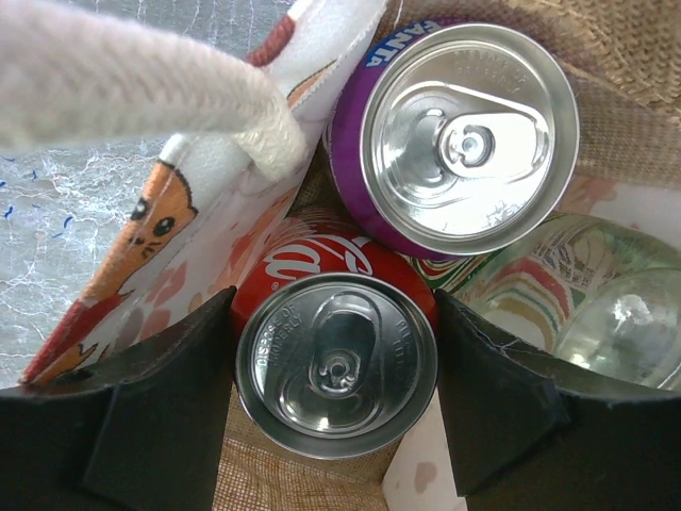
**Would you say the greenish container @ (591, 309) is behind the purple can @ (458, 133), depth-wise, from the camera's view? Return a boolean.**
true

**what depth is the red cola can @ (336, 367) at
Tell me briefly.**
Roughly 109 millimetres from the viewpoint.

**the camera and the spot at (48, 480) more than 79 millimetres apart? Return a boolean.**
false

